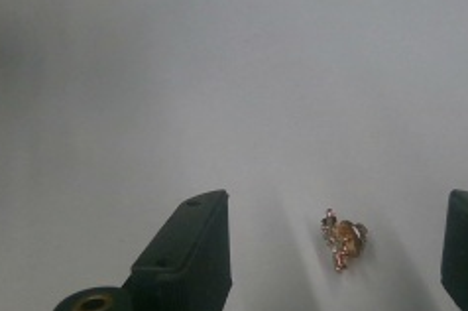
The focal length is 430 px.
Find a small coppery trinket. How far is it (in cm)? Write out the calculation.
Location: (343, 233)
Edge pixels: (322, 234), (361, 253)
Span in pixels = sqrt((361 - 322)^2 + (253 - 234)^2) = 43 px
Actual span ≈ 1.3 cm
Distance = focal length * actual span / span in pixels = 430 * 1.3 / 43 = 13.0 cm
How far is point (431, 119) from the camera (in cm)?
15.0
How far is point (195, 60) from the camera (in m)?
0.180
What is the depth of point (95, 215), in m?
0.143
